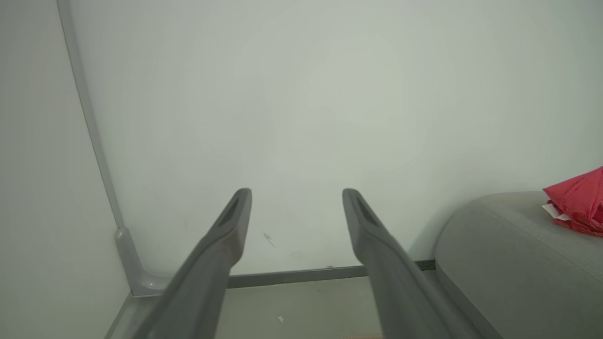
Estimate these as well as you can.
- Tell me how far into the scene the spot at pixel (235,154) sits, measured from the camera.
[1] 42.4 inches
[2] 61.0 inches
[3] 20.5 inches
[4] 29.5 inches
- [3] 20.5 inches
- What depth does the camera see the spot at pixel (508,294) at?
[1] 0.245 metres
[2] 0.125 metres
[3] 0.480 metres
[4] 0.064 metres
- [3] 0.480 metres
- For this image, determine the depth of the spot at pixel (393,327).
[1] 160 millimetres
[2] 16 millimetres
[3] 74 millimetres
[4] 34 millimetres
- [3] 74 millimetres
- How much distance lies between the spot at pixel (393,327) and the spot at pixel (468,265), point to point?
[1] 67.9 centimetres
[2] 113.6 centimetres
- [1] 67.9 centimetres
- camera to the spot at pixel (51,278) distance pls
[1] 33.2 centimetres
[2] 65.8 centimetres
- [1] 33.2 centimetres
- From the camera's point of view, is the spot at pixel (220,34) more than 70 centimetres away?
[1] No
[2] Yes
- [1] No
